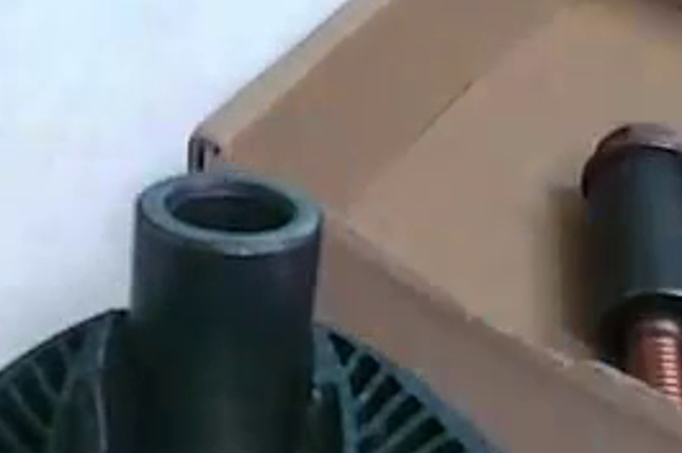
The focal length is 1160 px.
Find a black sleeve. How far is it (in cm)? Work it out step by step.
Position in the image: (225, 356)
Endpoints: (118, 348), (312, 374)
Span in pixels = sqrt((312 - 118)^2 + (374 - 348)^2) = 196 px
Real span: about 2.1 cm
Distance from the camera = focal length * real span / span in pixels = 1160 * 2.1 / 196 = 12.4 cm
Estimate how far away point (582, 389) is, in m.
0.16
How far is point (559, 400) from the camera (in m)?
0.17
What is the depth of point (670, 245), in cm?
20.7
